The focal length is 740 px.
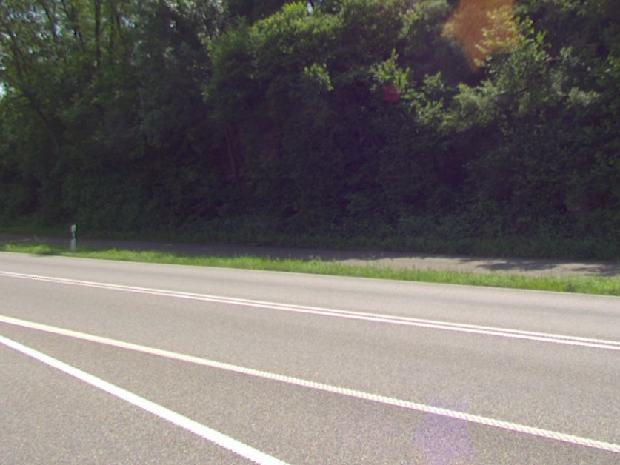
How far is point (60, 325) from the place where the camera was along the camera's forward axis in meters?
9.74

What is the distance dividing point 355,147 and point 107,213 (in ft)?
59.8

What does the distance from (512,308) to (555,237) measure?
11.3 meters

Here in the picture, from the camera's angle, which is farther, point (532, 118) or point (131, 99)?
point (131, 99)

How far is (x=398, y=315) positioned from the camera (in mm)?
9827

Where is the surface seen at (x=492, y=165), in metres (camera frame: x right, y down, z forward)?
(5.66, -2.01, 22.48)

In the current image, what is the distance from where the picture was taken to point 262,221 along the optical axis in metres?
30.6

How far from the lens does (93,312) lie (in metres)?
10.9

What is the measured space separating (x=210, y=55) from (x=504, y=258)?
14.2 m

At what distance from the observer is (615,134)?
2133 cm

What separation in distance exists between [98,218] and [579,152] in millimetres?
27792

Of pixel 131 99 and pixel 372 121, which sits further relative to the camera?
pixel 131 99

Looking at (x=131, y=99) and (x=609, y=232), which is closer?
(x=609, y=232)

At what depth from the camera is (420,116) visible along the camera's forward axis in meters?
24.8

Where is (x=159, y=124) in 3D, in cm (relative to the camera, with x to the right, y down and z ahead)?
(-633, -453, 3203)

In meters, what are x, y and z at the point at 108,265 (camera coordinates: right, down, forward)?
(-5.50, 0.87, 21.00)

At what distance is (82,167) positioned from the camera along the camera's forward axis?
4200 cm

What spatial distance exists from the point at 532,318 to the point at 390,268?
8970 millimetres

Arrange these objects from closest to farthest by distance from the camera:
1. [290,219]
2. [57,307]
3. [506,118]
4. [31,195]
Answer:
[57,307] → [506,118] → [290,219] → [31,195]

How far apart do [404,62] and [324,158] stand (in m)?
4.66

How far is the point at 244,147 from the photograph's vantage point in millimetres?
31099

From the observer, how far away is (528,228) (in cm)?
2157

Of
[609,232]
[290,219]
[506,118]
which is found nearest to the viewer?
[609,232]
